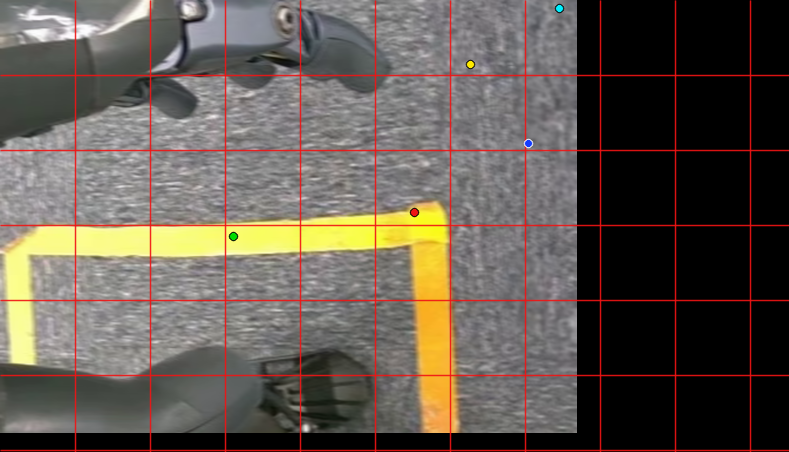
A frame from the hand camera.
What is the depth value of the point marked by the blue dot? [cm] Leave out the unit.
20.4
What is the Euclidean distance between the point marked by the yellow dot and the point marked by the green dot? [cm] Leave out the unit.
12.1
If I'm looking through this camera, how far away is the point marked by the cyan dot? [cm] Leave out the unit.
19.4
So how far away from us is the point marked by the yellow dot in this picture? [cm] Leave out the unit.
20.3
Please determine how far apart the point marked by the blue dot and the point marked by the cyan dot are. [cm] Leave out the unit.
5.1
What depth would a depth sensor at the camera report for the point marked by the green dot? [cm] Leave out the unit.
23.0
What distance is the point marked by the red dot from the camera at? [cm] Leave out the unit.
21.6
